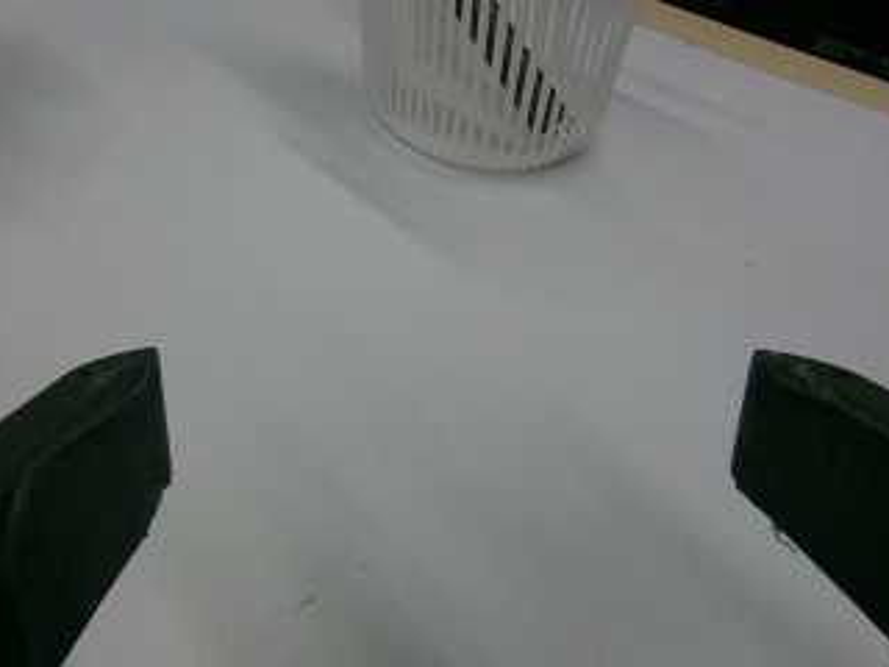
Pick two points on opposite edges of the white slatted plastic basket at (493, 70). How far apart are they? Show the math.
True span ≈ 11.5 cm
Opposite edges: (368, 84), (612, 84)
Apparent span = 612 - 368 = 244 px
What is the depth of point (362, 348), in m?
0.219
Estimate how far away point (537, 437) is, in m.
0.194
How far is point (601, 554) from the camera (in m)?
0.169
